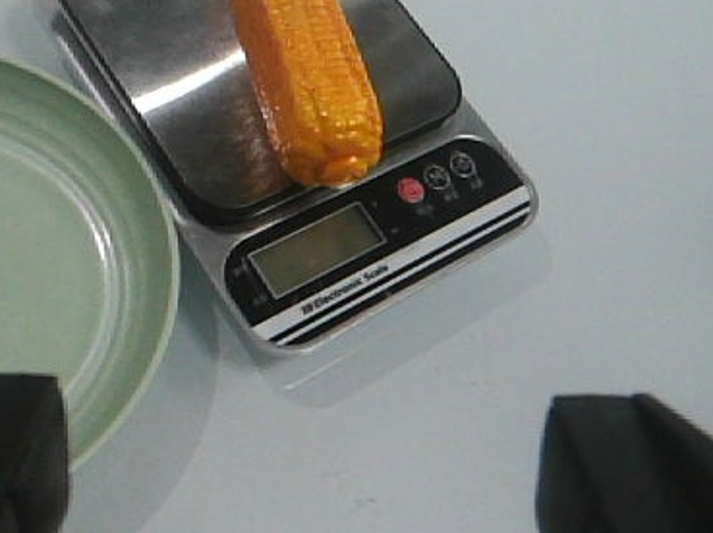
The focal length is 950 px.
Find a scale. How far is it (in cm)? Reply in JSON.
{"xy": [304, 259], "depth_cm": 36.9}
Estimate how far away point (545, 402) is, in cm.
38.9
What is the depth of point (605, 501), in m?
0.089
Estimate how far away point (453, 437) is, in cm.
37.3
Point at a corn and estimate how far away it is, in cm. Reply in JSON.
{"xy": [304, 58], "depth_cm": 34.9}
